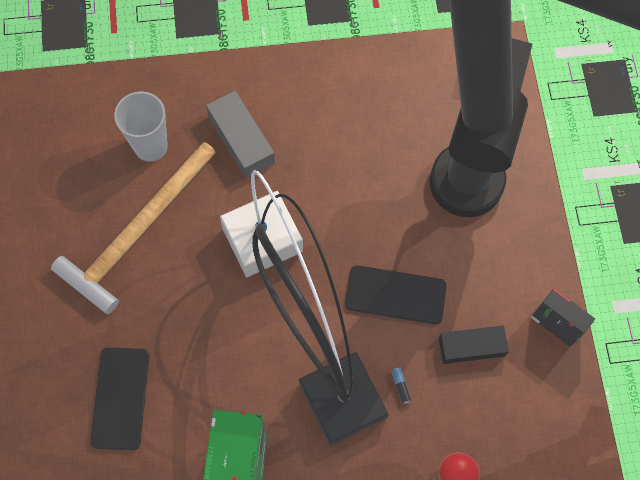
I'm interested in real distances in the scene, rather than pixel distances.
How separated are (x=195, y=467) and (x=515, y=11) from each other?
5.294ft

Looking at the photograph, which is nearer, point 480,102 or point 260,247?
point 480,102

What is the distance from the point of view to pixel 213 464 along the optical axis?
1198 mm

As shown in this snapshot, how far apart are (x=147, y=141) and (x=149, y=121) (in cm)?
8.1

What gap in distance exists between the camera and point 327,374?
1312 mm

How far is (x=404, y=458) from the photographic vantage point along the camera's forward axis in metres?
1.40

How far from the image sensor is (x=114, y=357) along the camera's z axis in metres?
1.43

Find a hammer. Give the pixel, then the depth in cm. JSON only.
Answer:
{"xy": [129, 235], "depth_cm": 147.6}

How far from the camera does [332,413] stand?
1.38 metres

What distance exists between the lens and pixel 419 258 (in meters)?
1.50

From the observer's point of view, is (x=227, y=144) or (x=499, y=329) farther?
(x=227, y=144)

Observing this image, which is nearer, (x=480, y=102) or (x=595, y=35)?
(x=480, y=102)

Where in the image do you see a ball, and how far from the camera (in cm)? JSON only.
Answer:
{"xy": [458, 468], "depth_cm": 133.7}

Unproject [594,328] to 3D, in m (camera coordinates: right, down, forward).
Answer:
(0.628, 0.202, 2.259)

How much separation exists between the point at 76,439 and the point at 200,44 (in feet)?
4.40

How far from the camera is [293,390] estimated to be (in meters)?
1.43

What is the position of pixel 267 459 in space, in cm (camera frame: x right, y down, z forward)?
(-7.4, 31.0, 139.3)

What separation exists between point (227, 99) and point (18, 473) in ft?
2.07

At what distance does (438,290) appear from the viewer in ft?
4.83
